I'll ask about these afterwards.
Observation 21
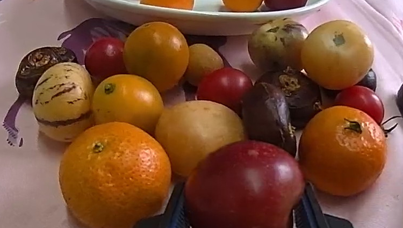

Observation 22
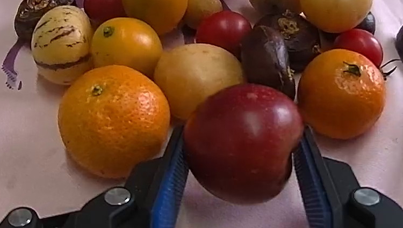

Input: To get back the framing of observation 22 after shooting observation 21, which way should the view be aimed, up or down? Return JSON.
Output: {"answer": "down"}
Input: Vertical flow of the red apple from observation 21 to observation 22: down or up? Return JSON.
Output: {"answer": "up"}
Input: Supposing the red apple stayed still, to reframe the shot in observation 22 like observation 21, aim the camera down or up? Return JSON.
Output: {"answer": "up"}
